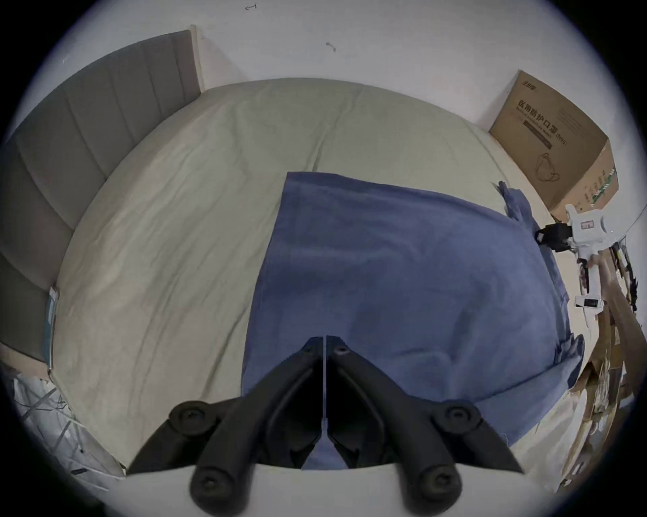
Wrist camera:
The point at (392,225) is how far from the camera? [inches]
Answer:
8 inches
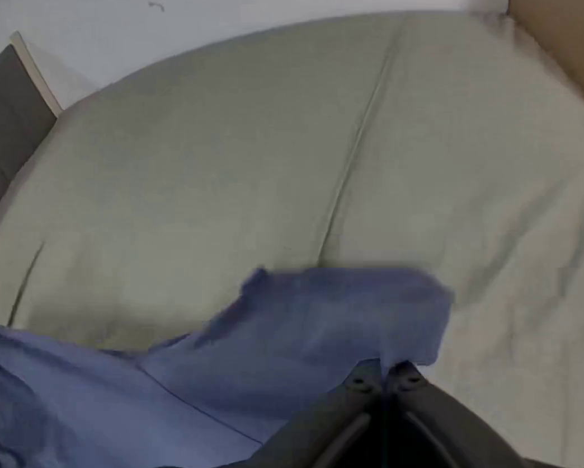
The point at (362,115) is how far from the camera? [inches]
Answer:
15 inches
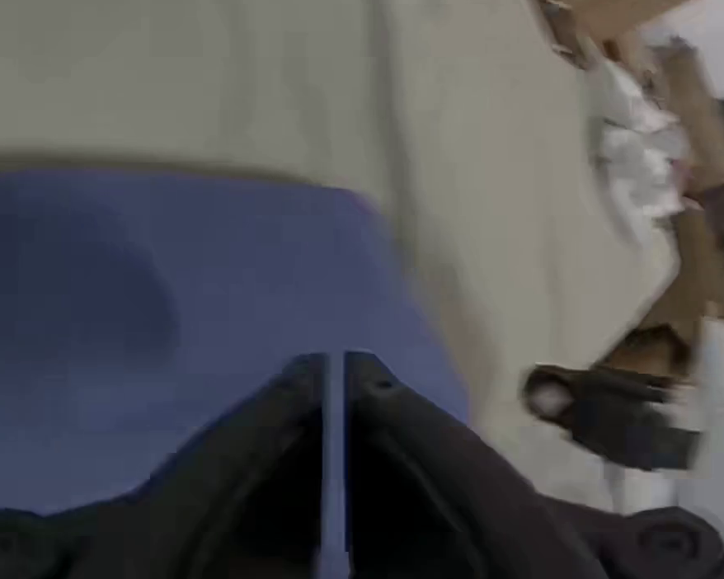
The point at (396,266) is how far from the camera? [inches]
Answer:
10 inches
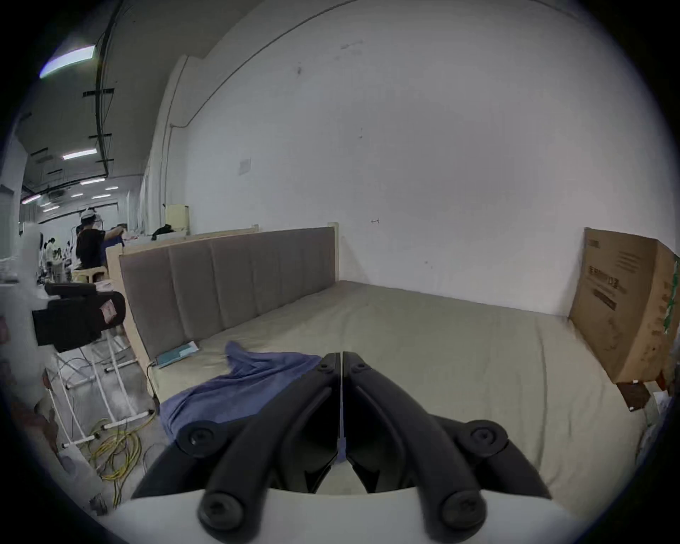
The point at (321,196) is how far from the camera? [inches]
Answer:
52 inches
